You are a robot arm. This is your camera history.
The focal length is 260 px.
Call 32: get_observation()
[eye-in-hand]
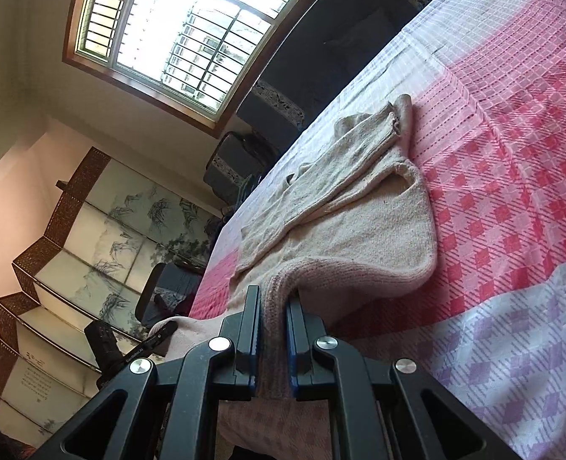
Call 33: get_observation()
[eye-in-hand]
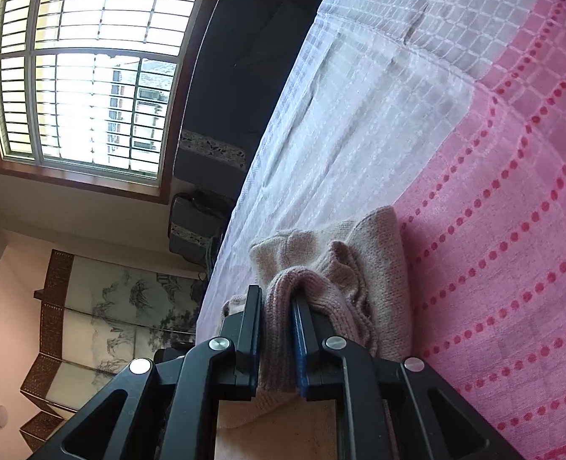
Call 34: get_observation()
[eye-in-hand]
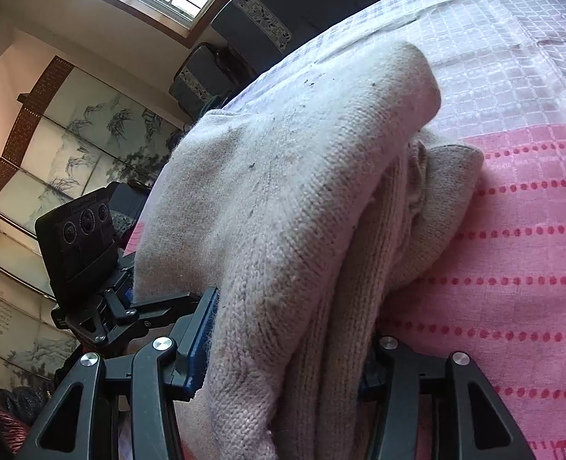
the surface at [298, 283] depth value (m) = 0.07
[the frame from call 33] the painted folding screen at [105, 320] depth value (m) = 1.67
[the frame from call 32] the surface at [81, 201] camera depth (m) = 1.80
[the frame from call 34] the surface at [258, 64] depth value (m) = 1.14
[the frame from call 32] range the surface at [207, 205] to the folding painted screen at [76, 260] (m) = 1.33
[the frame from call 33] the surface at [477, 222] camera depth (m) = 0.08
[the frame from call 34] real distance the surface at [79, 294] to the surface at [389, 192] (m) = 0.21
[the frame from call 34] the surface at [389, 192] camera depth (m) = 0.08
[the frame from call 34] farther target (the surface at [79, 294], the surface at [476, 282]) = surface at [79, 294]
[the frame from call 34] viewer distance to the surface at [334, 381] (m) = 0.07
